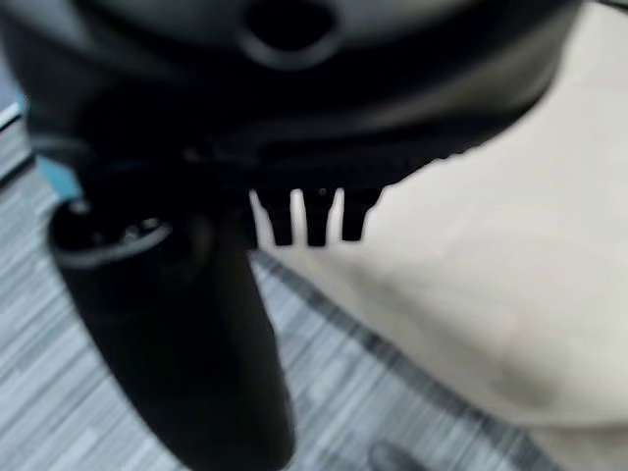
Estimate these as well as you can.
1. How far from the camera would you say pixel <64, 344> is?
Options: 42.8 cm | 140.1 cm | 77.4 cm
77.4 cm
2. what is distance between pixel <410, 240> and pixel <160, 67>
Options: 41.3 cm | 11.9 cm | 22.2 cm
22.2 cm
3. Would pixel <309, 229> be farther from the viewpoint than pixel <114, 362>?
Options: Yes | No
Yes
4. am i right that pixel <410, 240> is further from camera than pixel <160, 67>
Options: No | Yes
Yes
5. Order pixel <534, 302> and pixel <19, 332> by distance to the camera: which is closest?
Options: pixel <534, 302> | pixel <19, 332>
pixel <534, 302>
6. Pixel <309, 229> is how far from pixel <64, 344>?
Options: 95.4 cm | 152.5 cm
95.4 cm
